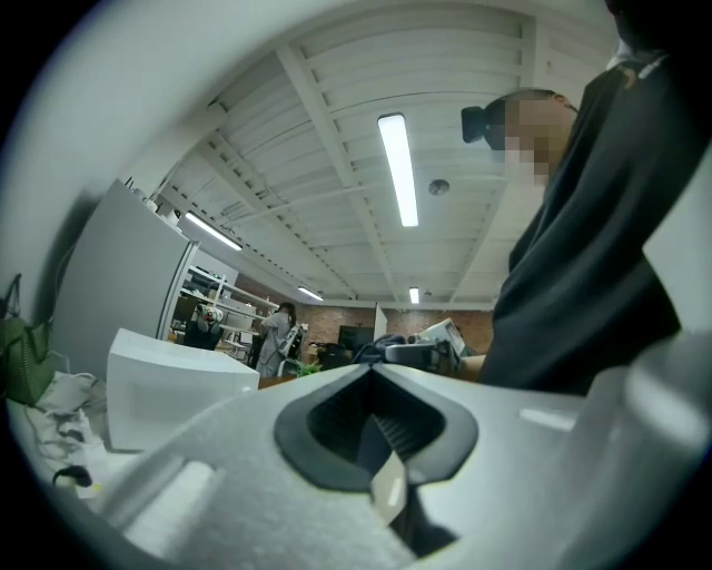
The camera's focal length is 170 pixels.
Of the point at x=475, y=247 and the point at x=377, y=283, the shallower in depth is the point at x=475, y=247.
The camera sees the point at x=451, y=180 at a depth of 159 centimetres.
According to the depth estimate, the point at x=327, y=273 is 395 centimetres from the camera.
